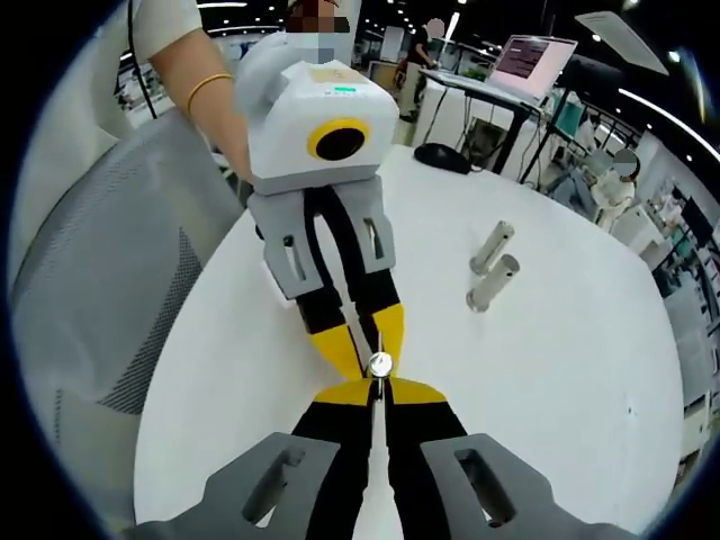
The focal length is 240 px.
Q: i need the depth for the point at <492, 155>
Answer in cm. Roughly is fine.
A: 189 cm.
Q: At what distance from the camera does the point at <434, 362> appear? Answer in cm. Roughly is fine.
A: 18 cm.
Q: Going by depth from the camera, is the point at <387, 361> the nearer one relative to the point at <477, 102>? Reply YES or NO.
A: YES.
Q: Estimate the camera's range to the point at <408, 74>. Answer in cm. Roughly is fine.
A: 252 cm.
Q: which is nearer, the point at <483, 237> or the point at <241, 444>
A: The point at <241, 444>.
